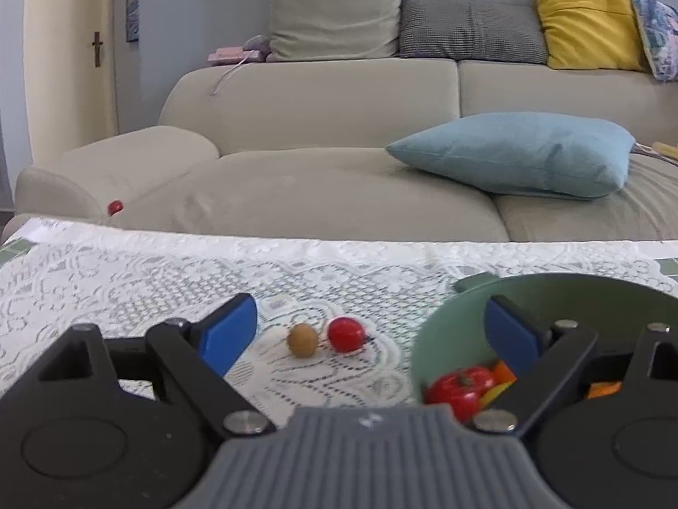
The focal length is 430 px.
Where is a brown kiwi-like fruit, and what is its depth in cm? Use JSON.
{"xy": [302, 340], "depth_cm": 31.5}
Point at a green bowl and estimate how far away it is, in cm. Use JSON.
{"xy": [592, 299], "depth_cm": 26.0}
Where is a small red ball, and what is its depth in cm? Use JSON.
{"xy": [116, 207], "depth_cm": 74.9}
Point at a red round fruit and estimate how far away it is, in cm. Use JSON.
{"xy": [346, 334], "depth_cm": 32.1}
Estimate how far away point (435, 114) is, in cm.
122.9
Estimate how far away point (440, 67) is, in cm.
125.7
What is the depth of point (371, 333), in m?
0.35
